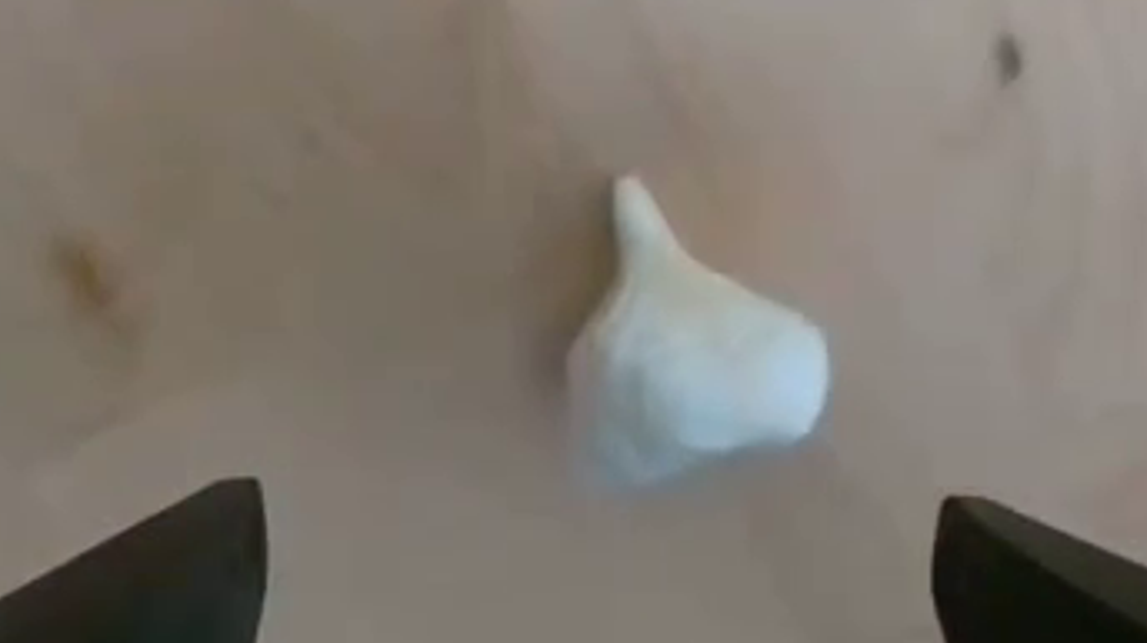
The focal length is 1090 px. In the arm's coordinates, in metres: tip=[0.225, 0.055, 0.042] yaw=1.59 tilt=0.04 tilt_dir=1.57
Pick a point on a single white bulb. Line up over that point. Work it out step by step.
Single white bulb: at (685, 368)
Where the gripper would land: (581, 391)
Gap right in the picture ≈ 0.011 m
Gap up in the picture ≈ 0.008 m
Picture right, in the arm's axes = (cos(yaw), sin(yaw)) = (cos(1.59), sin(1.59)) = (-0.019, 1.000)
Picture up, in the arm's axes = (-sin(yaw), cos(yaw)) = (-1.000, -0.019)
Move = gap right × picture right + gap up × picture up = 0.011 × (-0.019, 1.000) + 0.008 × (-1.000, -0.019) = (-0.008, 0.011) m
Goal = tip + move = (0.225, 0.055) + (-0.008, 0.011) = (0.217, 0.066) m
Length of the move = √((-0.008)² + 0.011²) = 0.014 m
Lined up before moving (within 0.02 m)? 0.014 < 0.02, so yes
